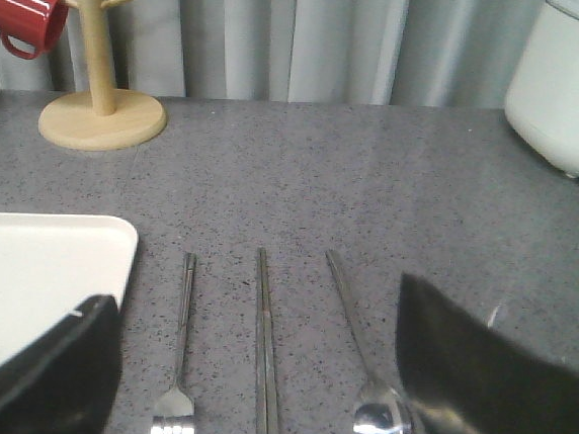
From the tips of the fingers, how far is it to the chopsticks near 264,365?
(A) 89.7 centimeters
(B) 46.3 centimeters
(C) 23.9 centimeters
(D) 12.3 centimeters
Answer: C
Can you confirm the fork near 182,344 lies to the right of the end effector?
(A) No
(B) Yes
Answer: A
Which way is the spoon near 378,408 from the gripper, left or right?
(A) left
(B) right
Answer: B
How far ahead of your fingertips is the spoon near 378,408, counting only the way the gripper faces?
(A) 8.5 centimeters
(B) 15.2 centimeters
(C) 27.0 centimeters
Answer: B
Self-check: in my camera frame, up or down to aim at the fork near 182,344?
(A) down
(B) up
Answer: A
